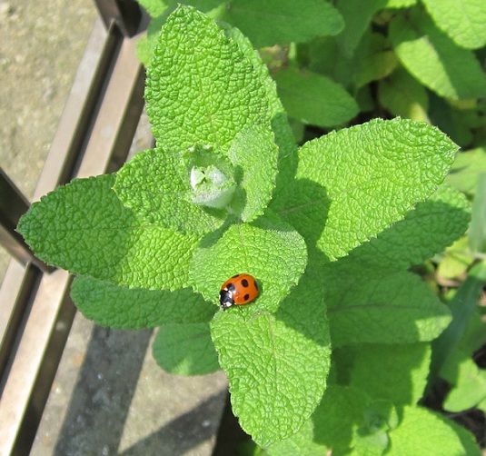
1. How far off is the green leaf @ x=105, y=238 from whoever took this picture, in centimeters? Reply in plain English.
The depth of the green leaf @ x=105, y=238 is 19.1 centimeters.
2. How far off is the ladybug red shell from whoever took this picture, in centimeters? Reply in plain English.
The depth of the ladybug red shell is 17.9 centimeters.
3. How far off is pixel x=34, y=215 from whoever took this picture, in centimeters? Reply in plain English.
The depth of pixel x=34, y=215 is 18.6 centimeters.
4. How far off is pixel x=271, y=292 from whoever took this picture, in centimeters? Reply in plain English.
The depth of pixel x=271, y=292 is 18.1 centimeters.
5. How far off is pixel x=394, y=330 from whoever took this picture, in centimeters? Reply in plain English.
The depth of pixel x=394, y=330 is 25.1 centimeters.
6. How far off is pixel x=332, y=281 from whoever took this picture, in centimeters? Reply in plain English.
The depth of pixel x=332, y=281 is 23.5 centimeters.
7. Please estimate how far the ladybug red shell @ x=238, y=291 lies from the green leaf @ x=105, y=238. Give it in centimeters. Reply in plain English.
The ladybug red shell @ x=238, y=291 and the green leaf @ x=105, y=238 are 2.8 centimeters apart.
